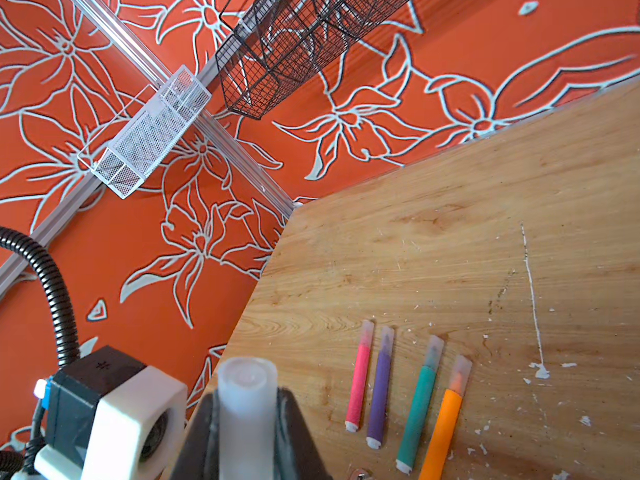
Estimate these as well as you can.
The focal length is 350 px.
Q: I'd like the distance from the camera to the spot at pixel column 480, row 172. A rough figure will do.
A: 58 cm.
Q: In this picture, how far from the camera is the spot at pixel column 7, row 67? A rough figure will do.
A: 55 cm.
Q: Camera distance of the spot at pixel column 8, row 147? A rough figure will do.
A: 54 cm.
